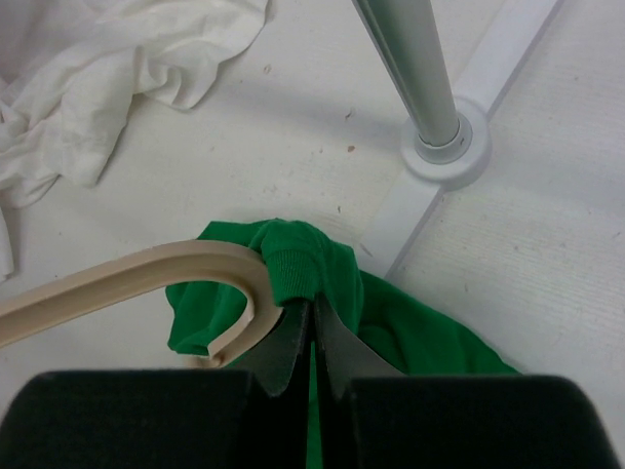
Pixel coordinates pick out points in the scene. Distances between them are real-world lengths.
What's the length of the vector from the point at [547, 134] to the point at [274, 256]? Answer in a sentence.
The straight-line distance between the point at [547, 134] and the point at [274, 256] is 21.2 cm.
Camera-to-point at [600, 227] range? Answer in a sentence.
Relative to the camera, the point at [600, 227] sits at a depth of 24.2 cm.
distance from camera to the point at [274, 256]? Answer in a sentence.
The point at [274, 256] lies at roughly 15.0 cm from the camera.
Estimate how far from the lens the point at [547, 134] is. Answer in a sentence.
From where the picture was taken, the point at [547, 134] is about 25.9 cm away.
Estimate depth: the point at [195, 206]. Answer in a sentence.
From the lens, the point at [195, 206] is about 36.2 cm away.
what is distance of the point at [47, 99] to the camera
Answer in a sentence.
Relative to the camera, the point at [47, 99] sits at a depth of 41.1 cm.
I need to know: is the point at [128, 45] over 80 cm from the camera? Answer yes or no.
no
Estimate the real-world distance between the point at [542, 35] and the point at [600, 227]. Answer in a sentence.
The point at [542, 35] and the point at [600, 227] are 13.1 cm apart.
